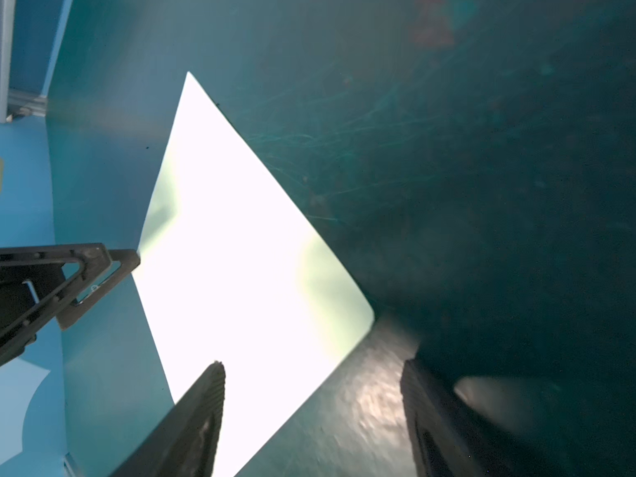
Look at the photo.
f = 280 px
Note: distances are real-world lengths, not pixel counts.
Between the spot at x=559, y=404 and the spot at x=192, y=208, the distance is 198 mm.
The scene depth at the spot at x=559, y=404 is 76 mm.
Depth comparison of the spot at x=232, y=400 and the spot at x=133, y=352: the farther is the spot at x=133, y=352.
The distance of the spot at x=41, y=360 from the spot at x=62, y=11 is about 616 mm.
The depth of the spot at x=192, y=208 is 191 mm.
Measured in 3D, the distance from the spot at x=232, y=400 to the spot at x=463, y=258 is 153 mm.
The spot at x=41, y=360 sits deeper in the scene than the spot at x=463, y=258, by 477 mm.
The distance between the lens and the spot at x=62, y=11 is 433 mm.
